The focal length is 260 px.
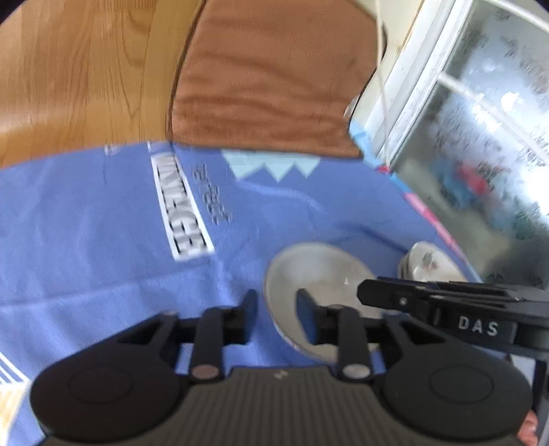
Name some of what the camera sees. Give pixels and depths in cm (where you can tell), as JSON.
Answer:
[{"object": "flower bowl", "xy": [432, 264], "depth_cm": 24.3}, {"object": "clear glass bowl", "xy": [319, 274]}, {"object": "blue printed cloth", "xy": [103, 223], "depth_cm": 18.3}, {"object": "frosted glass door", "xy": [480, 137]}]

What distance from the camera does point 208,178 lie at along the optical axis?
0.871 ft

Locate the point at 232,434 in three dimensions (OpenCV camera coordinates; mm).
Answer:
(-10, 39, 38)

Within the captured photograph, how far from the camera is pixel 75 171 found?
8.43 inches

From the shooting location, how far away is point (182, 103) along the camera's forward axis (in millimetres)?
320

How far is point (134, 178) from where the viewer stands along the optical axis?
0.235m

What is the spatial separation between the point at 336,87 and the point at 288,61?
123 mm

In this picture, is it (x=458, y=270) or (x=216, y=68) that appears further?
(x=216, y=68)

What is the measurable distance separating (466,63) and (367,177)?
0.369m

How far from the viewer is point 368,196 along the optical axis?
343mm

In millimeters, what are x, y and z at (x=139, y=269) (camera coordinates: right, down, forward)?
(-104, 24, 166)

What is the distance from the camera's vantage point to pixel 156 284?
16.3 cm

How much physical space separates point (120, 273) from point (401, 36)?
0.638m

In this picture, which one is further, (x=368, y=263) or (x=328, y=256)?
(x=368, y=263)

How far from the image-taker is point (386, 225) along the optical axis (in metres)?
0.304

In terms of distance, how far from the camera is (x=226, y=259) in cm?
19.7

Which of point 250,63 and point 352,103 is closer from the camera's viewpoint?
point 250,63

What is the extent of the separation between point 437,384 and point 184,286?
16.3 centimetres
